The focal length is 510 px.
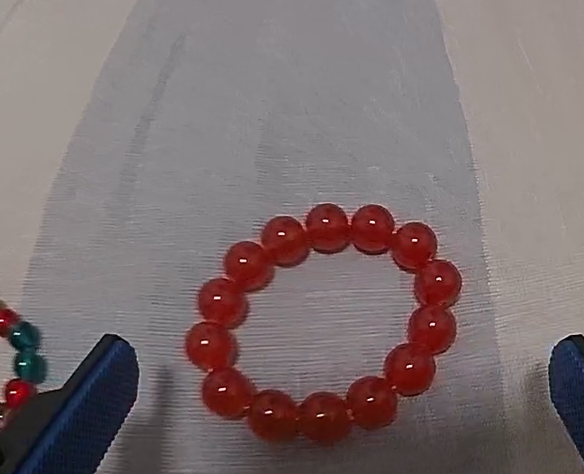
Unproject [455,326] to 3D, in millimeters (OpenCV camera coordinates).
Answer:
(45, 25, 136)

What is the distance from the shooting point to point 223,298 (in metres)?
0.14

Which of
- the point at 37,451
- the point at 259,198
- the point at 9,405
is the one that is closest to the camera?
the point at 37,451

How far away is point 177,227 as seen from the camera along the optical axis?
0.538 feet

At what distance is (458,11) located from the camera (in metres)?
0.21

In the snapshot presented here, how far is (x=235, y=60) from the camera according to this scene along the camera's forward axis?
0.20m

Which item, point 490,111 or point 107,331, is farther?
point 490,111

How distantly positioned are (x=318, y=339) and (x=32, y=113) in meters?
0.16

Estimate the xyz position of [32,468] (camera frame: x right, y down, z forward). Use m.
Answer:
(-0.042, 0.037, 0.069)

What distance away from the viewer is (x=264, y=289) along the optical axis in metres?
0.15

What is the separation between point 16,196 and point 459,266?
0.16 meters

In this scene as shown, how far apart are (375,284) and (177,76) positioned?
0.393ft

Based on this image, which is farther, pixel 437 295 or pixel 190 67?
pixel 190 67

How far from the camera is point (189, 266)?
0.16 metres

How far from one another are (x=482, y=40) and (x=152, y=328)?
17.4cm

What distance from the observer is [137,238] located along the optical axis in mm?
163

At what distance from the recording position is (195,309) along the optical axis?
0.15 m

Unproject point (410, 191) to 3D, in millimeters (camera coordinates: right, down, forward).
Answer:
(38, -15, 163)

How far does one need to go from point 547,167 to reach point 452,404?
90mm

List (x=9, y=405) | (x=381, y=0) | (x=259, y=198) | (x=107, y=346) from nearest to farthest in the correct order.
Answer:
(x=107, y=346) → (x=9, y=405) → (x=259, y=198) → (x=381, y=0)

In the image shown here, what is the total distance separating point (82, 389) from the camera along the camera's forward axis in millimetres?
93

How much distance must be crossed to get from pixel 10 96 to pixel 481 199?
0.21 metres

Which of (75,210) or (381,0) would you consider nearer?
(75,210)
